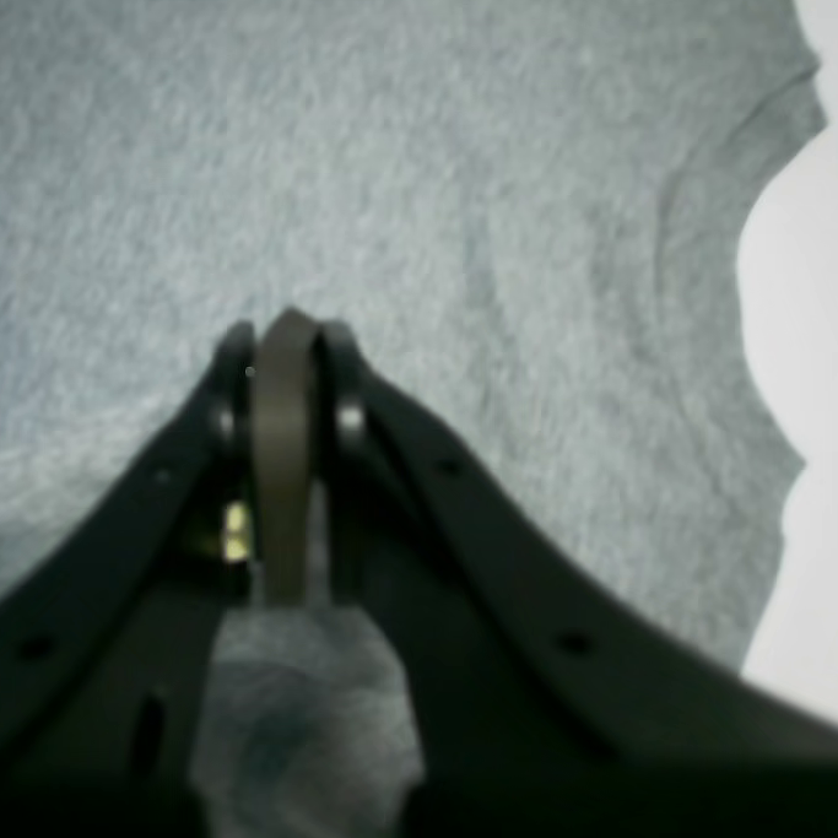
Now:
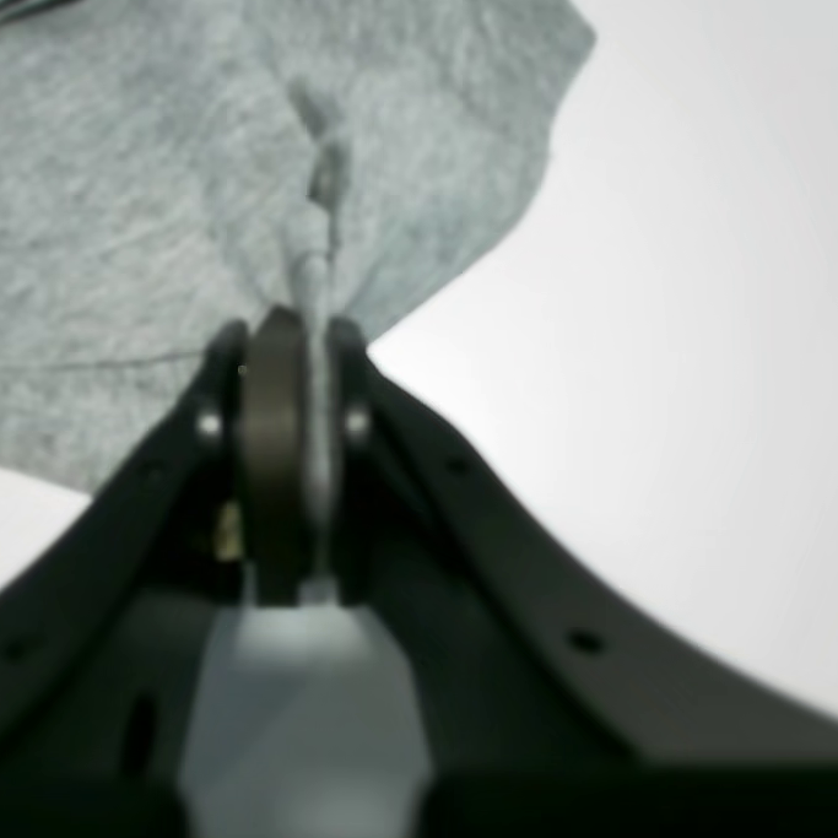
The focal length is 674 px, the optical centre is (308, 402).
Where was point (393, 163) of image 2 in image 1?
[656, 545]
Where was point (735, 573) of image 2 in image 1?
out of view
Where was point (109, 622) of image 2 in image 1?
on the gripper
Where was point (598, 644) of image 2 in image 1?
on the gripper
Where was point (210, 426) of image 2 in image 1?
on the gripper
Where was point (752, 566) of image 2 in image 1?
out of view
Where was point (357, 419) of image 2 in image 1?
on the gripper
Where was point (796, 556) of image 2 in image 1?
out of view
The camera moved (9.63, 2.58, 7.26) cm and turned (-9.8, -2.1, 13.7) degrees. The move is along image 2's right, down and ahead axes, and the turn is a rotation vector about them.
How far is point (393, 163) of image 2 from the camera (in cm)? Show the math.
In image 1: (656, 545)
Lens distortion: small
Without the rotation = (656, 545) rotated by (9.8, 2.1, -13.7) degrees = (694, 341)
Disparity in x = 694 − 393 = 301 px
Pixels from centre = 694 − 308 = 386 px
Depth = (focal length × move right − pixels from centre × move ahead) ÷ disparity = (674 × 9.63 − 386 × 7.26) ÷ 301 = (6490.62 − 2802.36) ÷ 301 = 3688.26 ÷ 301 = 12.3 cm
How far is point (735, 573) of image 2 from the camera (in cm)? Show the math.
In image 1: out of view, so can't triangulate
Depth ≈ 12.0 cm
